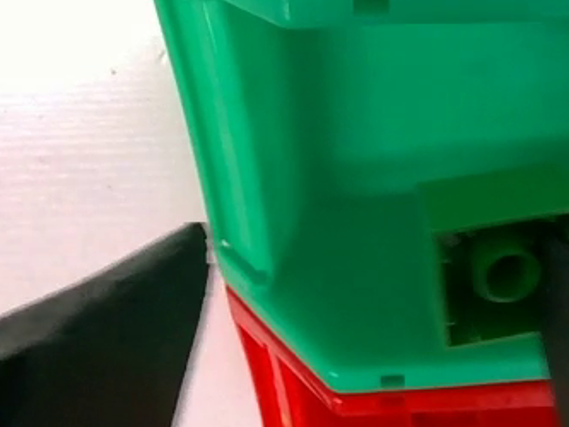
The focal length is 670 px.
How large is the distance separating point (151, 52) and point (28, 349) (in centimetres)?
14.6

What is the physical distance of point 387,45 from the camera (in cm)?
20.6

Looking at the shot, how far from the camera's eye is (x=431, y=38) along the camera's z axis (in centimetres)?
20.3

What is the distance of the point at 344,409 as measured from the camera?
0.651ft

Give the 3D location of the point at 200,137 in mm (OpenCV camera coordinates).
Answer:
(-23, -22, 195)

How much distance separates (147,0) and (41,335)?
139 millimetres

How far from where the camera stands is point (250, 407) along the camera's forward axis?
335 mm

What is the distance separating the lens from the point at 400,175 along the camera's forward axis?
0.778 ft

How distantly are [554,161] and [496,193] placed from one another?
0.108 m

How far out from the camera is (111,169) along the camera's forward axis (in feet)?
0.819

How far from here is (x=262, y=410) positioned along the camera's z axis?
27.6cm

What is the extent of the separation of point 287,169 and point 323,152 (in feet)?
0.069

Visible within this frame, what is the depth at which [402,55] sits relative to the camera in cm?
20.8

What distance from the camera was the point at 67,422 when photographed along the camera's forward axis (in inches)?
3.76

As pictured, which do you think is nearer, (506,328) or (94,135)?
(506,328)

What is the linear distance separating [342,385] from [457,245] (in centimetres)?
7.1

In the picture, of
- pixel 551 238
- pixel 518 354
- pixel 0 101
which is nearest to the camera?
pixel 551 238

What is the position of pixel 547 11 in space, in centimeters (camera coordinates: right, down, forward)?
(4.9, -3.8, 11.7)

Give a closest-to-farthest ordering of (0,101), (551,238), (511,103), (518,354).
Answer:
(551,238) → (518,354) → (511,103) → (0,101)

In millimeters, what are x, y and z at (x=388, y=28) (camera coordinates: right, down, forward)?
(32, -58, 203)

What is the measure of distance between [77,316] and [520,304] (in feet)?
0.289

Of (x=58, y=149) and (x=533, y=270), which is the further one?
(x=58, y=149)
